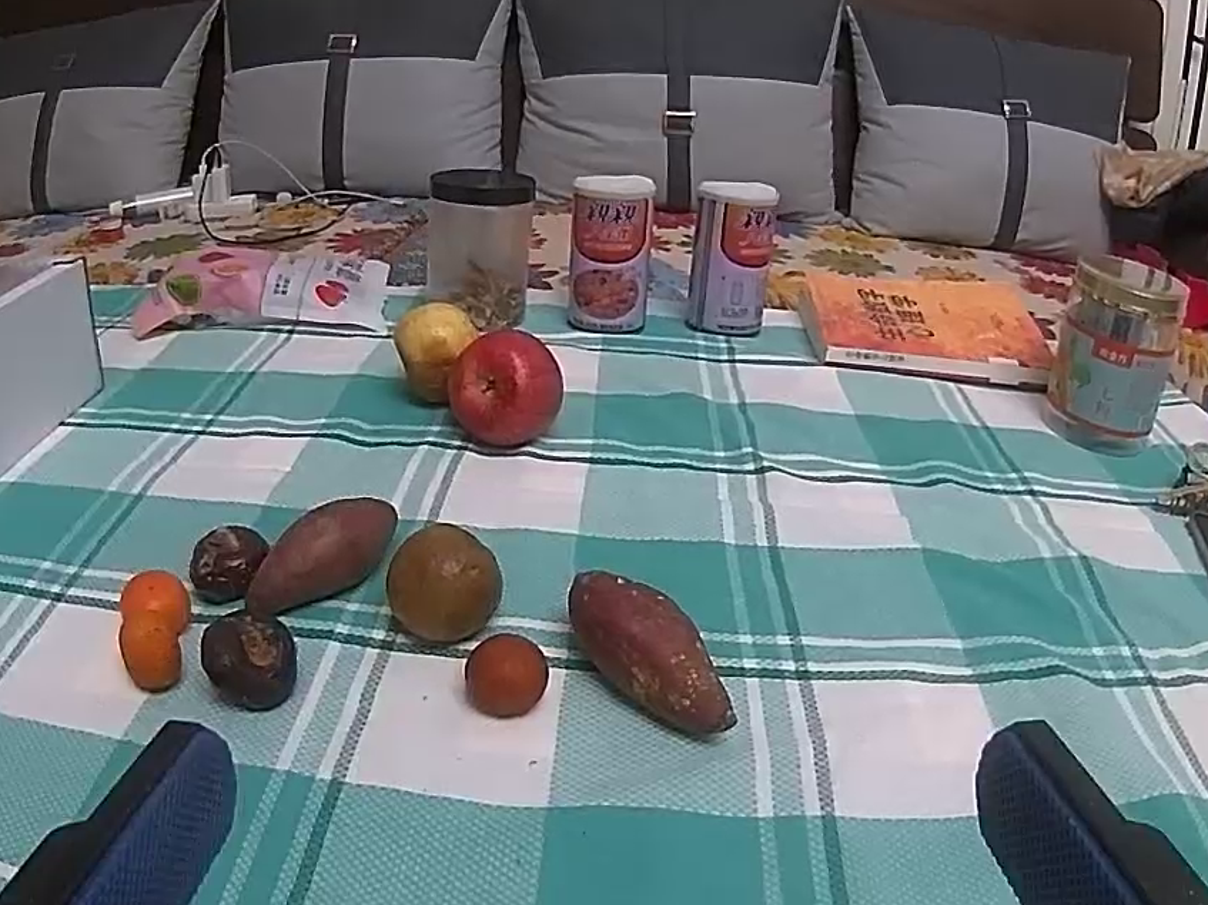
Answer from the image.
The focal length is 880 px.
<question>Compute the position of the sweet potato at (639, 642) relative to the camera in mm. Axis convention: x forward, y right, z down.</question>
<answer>(331, 15, 64)</answer>
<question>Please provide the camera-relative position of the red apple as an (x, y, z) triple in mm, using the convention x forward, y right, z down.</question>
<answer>(500, -55, -48)</answer>
